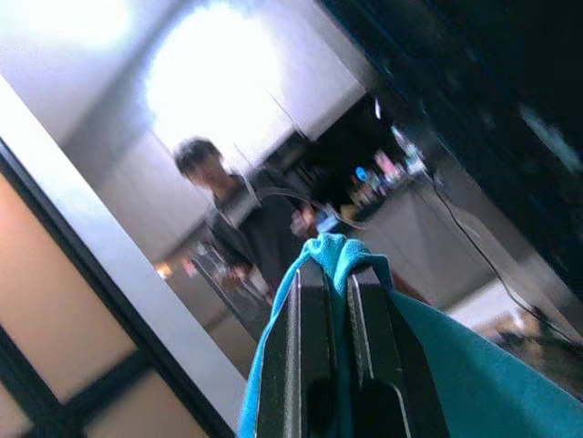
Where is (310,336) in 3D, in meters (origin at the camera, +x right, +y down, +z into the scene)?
(0.004, 0.024, 0.073)

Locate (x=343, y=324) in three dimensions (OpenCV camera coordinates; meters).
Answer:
(0.012, 0.024, 0.082)

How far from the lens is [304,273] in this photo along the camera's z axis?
9.4 centimetres

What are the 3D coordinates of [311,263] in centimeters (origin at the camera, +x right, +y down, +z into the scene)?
(0.5, 1.3, 10.0)

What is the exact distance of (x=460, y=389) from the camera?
92 millimetres

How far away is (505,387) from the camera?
9.0 cm

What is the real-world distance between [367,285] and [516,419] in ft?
0.157

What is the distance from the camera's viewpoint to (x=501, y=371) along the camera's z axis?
9.2 cm

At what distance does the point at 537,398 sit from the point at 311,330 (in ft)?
0.203

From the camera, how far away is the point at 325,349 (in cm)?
7.0

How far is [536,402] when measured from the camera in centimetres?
8.9

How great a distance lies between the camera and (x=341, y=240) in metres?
0.105

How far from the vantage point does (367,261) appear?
0.314 ft

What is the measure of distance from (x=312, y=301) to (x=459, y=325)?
0.150 feet

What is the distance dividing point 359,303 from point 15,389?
1033mm

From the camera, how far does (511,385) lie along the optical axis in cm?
9.0

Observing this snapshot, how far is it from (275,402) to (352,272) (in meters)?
0.037
